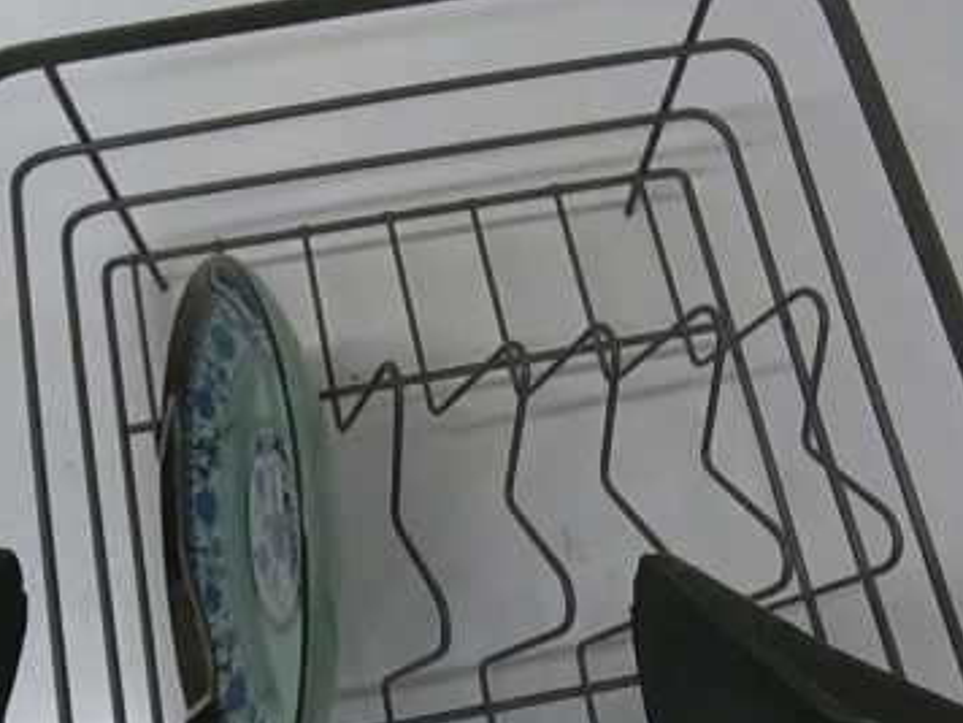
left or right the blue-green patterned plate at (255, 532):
Left.
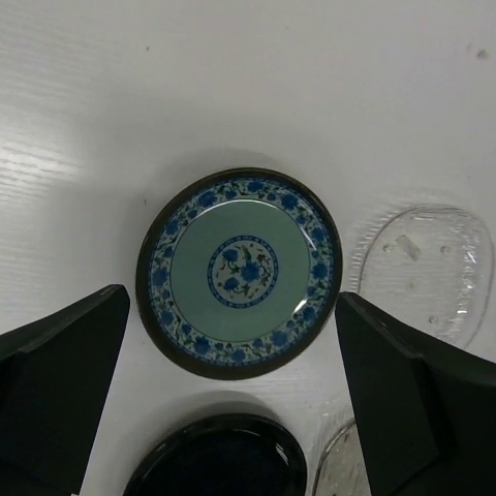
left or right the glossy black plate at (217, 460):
Left.
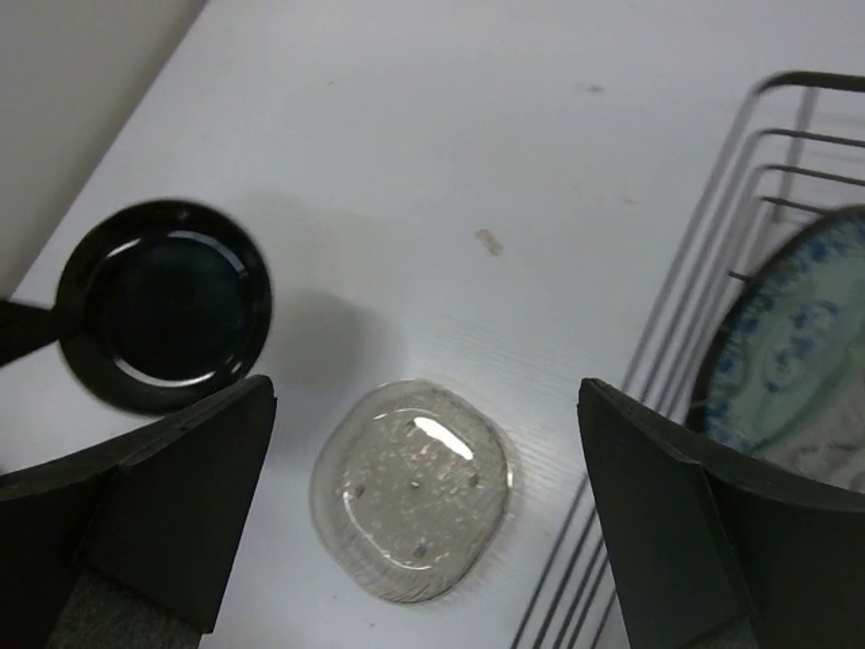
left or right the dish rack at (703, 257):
Right.
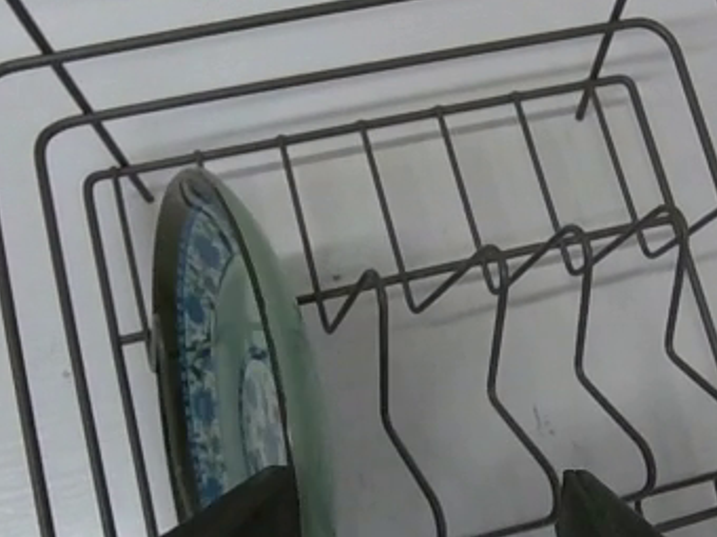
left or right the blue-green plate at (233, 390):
Left.
